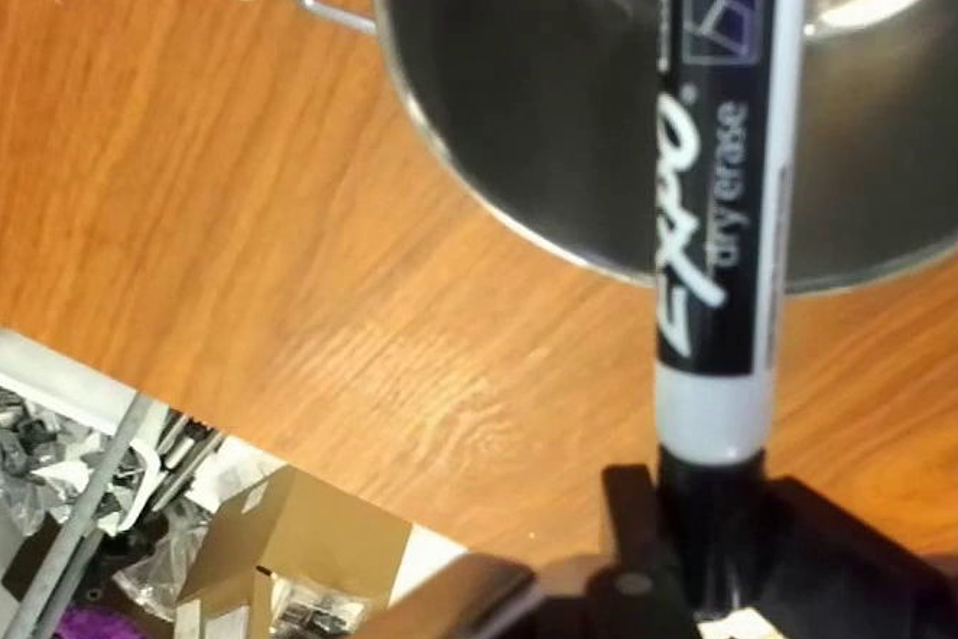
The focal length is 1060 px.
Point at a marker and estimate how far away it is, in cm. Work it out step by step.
Pixel: (723, 185)
Edges: (655, 252), (786, 256)
Size in pixels = sqrt((786 - 655)^2 + (256 - 252)^2) = 131 px
Real size ≈ 1.7 cm
Distance = focal length * real size / size in pixels = 1060 * 1.7 / 131 = 13.8 cm
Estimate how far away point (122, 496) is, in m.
1.726
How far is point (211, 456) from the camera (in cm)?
190.7
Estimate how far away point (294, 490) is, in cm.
178.7
